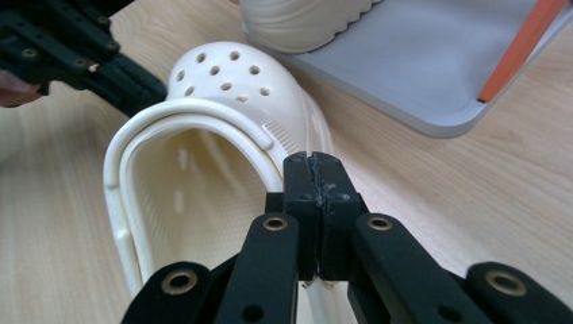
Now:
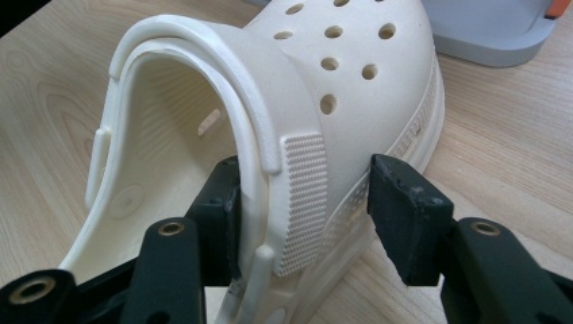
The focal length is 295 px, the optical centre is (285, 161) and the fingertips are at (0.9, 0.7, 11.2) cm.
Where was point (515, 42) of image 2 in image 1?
[447, 120]
